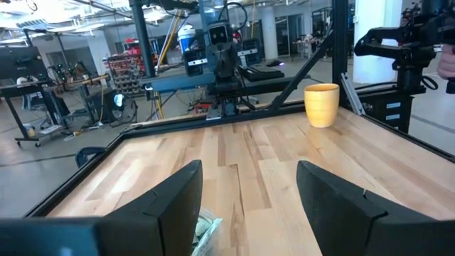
For my lab report, what is the width of the orange cup, in metres? Just the number.
0.08
depth of the orange cup
(in metres) Just the number.
0.59
